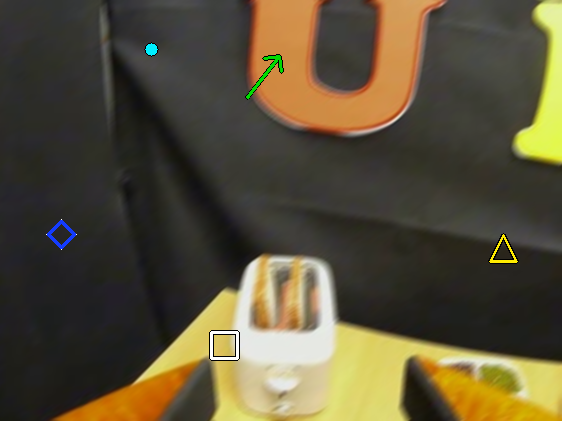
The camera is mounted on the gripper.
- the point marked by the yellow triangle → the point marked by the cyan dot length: 71.4 centimetres
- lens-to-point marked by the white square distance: 56.4 centimetres
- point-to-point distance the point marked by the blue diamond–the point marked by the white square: 37.5 centimetres
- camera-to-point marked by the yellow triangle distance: 58.3 centimetres
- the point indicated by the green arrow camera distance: 61.0 centimetres
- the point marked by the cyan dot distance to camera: 63.8 centimetres
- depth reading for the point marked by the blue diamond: 66.2 centimetres
